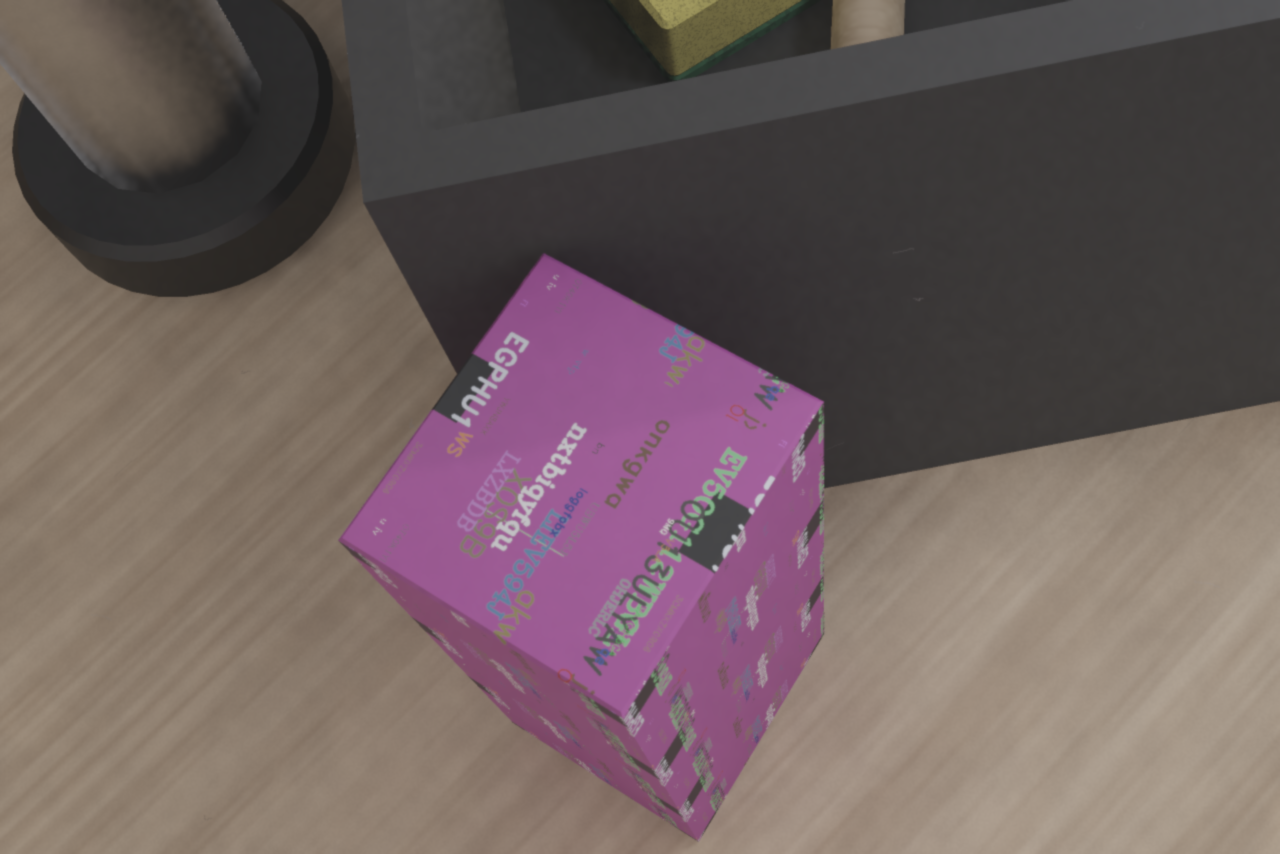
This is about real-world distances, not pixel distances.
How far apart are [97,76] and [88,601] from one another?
0.173 m

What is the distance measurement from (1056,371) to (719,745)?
5.69 inches

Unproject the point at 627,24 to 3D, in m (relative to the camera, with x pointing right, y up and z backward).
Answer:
(-0.005, 0.148, -0.570)

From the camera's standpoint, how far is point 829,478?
1.624 ft

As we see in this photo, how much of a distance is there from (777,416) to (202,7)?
280mm

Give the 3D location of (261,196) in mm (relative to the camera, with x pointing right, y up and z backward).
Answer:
(-129, 79, -528)

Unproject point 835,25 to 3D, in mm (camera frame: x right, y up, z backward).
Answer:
(68, 139, -535)

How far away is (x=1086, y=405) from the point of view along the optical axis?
472 mm

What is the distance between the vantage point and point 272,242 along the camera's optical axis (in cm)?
54.1

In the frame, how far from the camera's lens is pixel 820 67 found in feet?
0.997

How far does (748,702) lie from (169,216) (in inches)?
10.43

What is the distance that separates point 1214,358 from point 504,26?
277 millimetres

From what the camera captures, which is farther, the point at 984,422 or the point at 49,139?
the point at 49,139

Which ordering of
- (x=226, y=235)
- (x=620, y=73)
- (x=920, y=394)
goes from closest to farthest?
(x=920, y=394) → (x=226, y=235) → (x=620, y=73)

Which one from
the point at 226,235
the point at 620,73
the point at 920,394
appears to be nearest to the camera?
the point at 920,394

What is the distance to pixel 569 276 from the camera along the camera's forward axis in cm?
32.7

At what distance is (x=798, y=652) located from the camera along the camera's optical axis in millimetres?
454

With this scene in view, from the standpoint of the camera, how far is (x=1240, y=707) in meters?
0.463

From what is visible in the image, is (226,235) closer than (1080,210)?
No

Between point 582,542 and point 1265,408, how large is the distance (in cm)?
28.8

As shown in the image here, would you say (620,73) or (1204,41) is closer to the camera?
(1204,41)

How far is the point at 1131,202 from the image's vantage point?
35.6 centimetres

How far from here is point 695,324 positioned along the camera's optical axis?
0.377m
